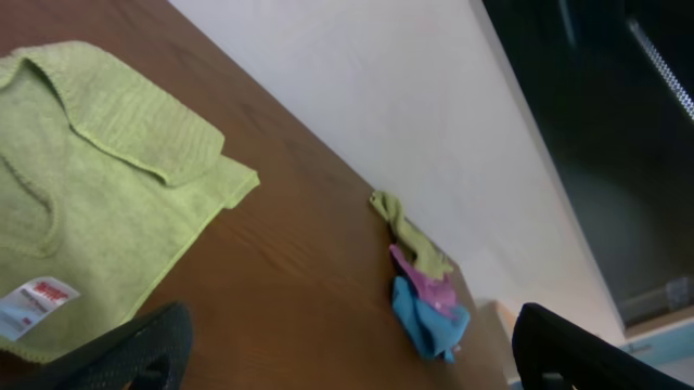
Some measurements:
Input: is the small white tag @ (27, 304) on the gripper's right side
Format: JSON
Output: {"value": false}
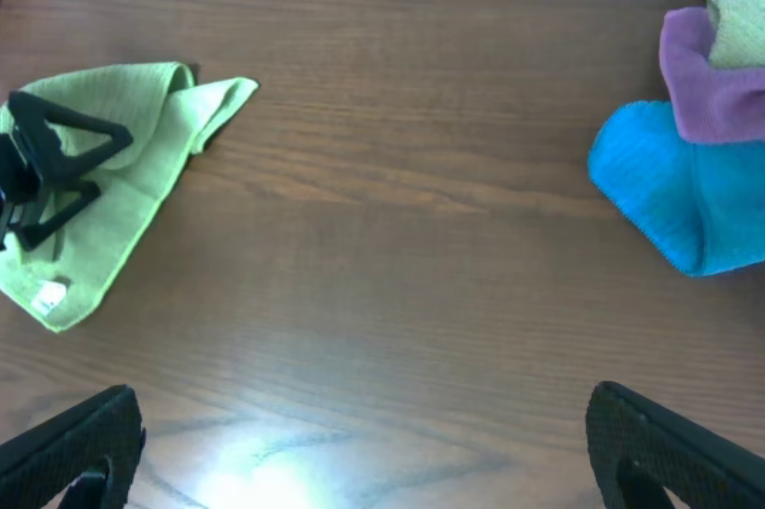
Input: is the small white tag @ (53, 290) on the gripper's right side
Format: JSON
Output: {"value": false}
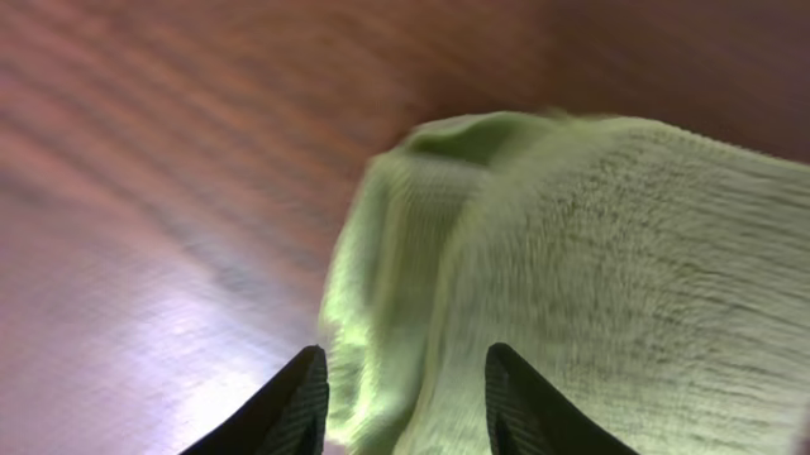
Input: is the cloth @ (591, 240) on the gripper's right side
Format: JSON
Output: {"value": true}
